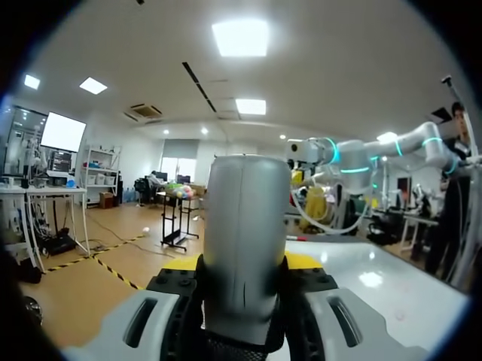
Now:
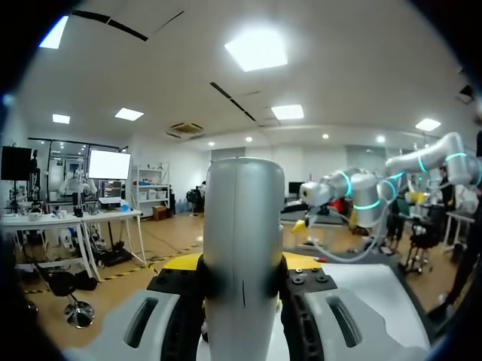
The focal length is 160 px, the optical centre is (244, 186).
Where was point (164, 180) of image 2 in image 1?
[114, 164]
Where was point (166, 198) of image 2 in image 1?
[114, 185]
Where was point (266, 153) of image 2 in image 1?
[220, 149]
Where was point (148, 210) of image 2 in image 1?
[95, 196]
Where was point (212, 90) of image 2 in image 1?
[182, 71]
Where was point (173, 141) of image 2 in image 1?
[129, 123]
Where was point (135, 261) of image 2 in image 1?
[79, 250]
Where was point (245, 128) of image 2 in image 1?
[204, 119]
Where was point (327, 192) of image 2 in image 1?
[316, 150]
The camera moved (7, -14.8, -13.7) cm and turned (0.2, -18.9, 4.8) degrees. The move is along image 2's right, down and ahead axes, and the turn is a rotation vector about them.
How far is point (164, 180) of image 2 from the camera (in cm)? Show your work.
In image 1: (114, 164)
Lens distortion: too large to triangulate
Depth by eye ≈ 461.8 cm
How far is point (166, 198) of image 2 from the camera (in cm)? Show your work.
In image 1: (114, 185)
Lens distortion: too large to triangulate
Depth by eye ≈ 448.9 cm
